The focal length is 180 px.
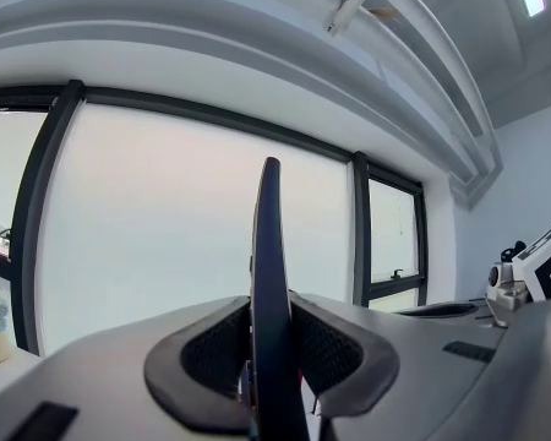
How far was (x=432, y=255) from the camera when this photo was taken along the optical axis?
4.455 ft

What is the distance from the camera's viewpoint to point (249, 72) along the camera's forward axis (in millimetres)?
574

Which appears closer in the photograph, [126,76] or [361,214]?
[126,76]

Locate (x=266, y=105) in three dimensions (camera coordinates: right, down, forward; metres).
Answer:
(-0.038, -0.535, 0.773)

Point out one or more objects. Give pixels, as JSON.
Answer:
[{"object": "remote control", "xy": [271, 286]}]

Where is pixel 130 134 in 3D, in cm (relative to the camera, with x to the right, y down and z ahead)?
(-65.6, -38.6, 64.8)

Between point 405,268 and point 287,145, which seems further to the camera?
point 405,268

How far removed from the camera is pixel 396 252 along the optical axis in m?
1.29

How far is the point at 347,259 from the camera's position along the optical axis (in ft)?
3.59

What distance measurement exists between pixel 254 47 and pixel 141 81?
20.26 inches

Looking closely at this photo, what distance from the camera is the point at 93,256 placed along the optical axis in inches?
21.62

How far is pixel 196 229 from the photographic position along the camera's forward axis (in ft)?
2.46

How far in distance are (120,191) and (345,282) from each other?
49.47 inches

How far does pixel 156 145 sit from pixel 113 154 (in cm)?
19.9

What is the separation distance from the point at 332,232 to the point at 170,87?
1116 mm

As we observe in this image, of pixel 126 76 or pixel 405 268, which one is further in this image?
pixel 405 268

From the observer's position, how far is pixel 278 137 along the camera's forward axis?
0.94 m

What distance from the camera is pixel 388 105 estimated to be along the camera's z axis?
940 millimetres
